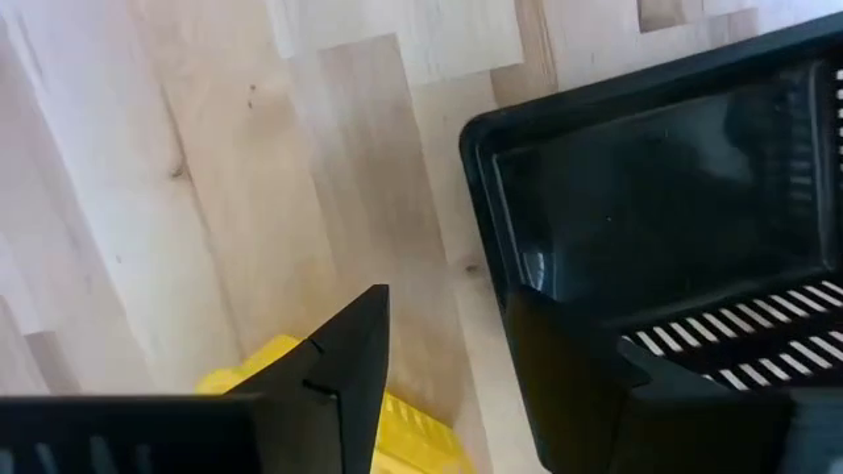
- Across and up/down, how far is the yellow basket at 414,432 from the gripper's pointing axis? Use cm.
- You'd move 1.1 centimeters left and 7.5 centimeters down.
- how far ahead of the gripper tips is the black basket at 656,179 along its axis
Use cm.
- About 6.4 centimeters along the axis.
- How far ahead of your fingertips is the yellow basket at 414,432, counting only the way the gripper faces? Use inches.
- Looks like 1.4 inches.
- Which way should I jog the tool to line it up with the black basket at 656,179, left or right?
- Confirmed: right.
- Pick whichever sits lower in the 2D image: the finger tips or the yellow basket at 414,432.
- The yellow basket at 414,432 is lower in the 2D image.
